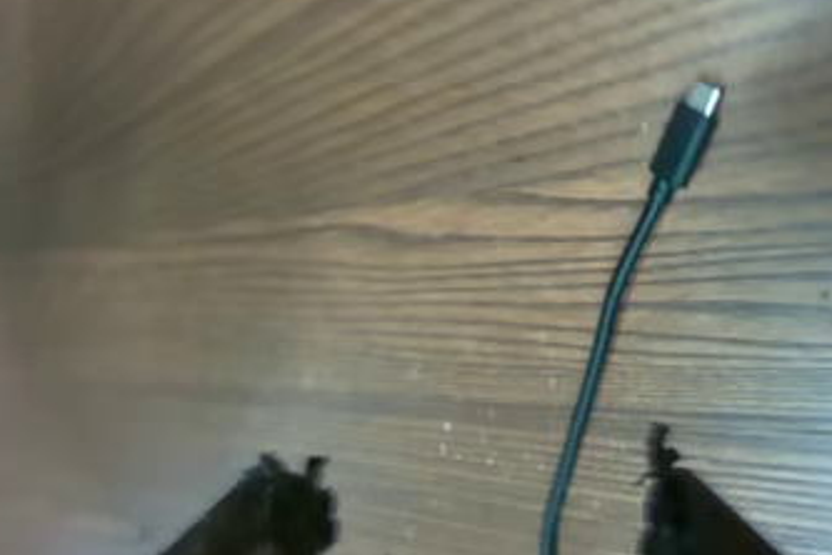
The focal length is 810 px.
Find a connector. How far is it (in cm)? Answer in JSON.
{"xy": [693, 116], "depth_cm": 20.9}
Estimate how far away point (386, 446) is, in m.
0.319
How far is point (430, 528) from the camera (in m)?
0.320
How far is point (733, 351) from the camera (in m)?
0.228
